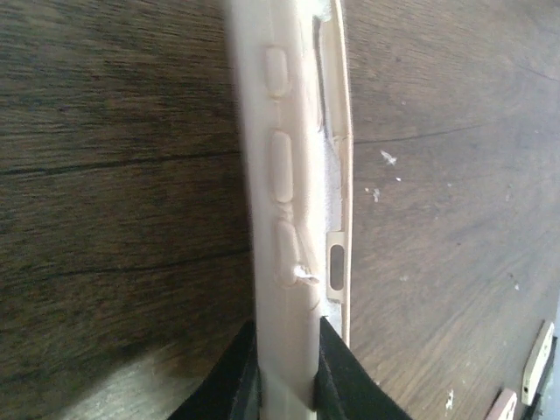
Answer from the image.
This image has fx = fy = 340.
**Pick the nearer of pixel (503, 206) and pixel (299, 156). Answer in a sentence.**
Between pixel (299, 156) and pixel (503, 206), the nearer to the camera turns out to be pixel (299, 156).

**What is the Euclidean distance between pixel (172, 398) and pixel (155, 255)? Answer in a sentence.**
A straight line from pixel (172, 398) to pixel (155, 255) would be 4.3 cm long.

**Need to know the nearer one: pixel (543, 182) or pixel (233, 217). Answer in a sentence.**
Of pixel (543, 182) and pixel (233, 217), the one in front from the camera's view is pixel (233, 217).

